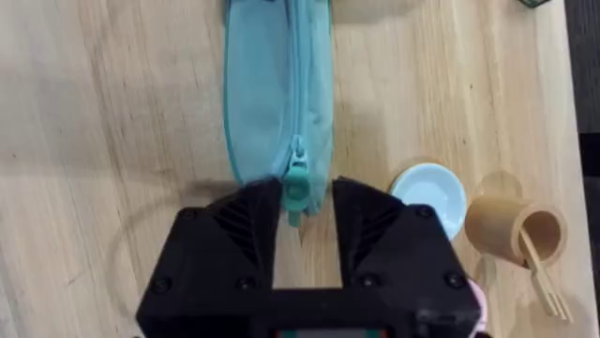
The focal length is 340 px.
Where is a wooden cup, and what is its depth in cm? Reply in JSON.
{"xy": [499, 216], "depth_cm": 30.2}
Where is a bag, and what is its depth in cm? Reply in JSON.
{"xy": [277, 97], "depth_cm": 21.0}
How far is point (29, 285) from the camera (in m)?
0.260
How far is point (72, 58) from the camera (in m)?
0.259
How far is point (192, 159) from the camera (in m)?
0.281
